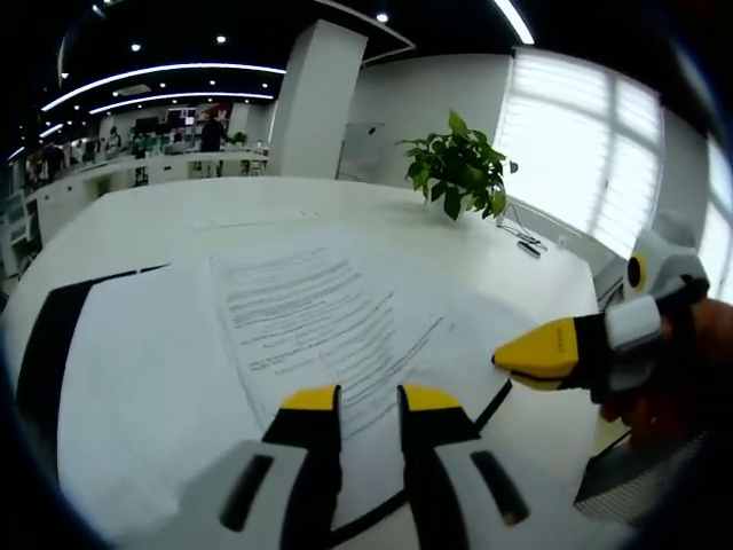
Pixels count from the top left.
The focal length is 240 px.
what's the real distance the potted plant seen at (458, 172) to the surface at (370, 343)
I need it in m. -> 0.65m
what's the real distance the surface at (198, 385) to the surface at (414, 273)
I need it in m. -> 0.31m
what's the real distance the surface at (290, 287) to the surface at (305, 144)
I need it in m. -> 2.72m
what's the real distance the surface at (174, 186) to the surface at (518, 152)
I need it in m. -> 2.60m
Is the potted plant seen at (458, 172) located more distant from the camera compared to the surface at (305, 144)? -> nope
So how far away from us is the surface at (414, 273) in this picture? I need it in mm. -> 353mm
